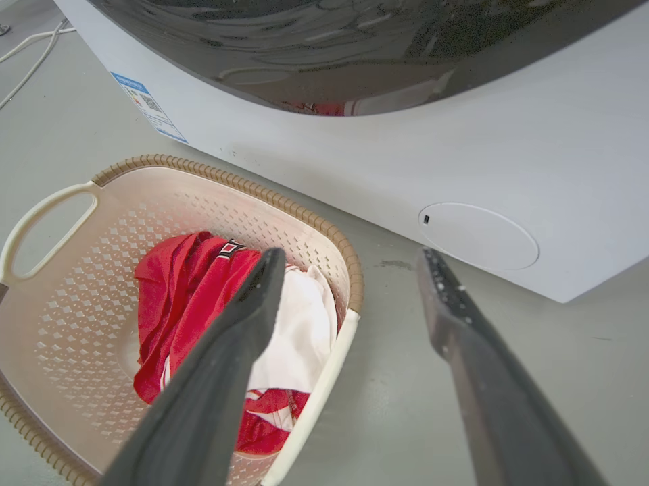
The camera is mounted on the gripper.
Prompt: Say the depth of the round flush cover at column 477, row 237. I need it in cm. No need to be exact. Just the number.
Response: 32

Prompt: Relative to the glossy dark curved door at column 347, row 46, how far back does the basket at column 83, row 283 sit (cm)? No need to be exact. Just the number.
Response: 20

Prompt: In this picture, how far from the camera is point column 589, row 217 (cm)? No need to be exact. Just the number.
Response: 23

Prompt: Say the depth of point column 547, row 82. I need it in cm. No need to be exact. Just the number.
Response: 17

Prompt: Depth estimate for point column 560, row 197, please. I need it in cm. No need to be exact. Just the number.
Response: 23

Prompt: How far is the basket at column 83, row 283 located from the glossy dark curved door at column 347, row 46 (cm)? No need to be exact. Just the number.
Response: 37

